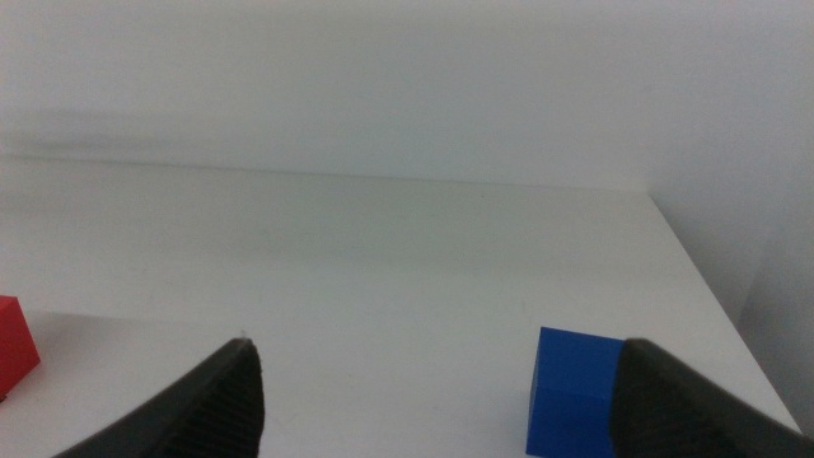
The blue cube lies ahead of the gripper tips, along the gripper axis, by 15.9 centimeters.
Seen from the wrist camera, the blue cube is offset from the fingertips by 8.3 centimeters to the right.
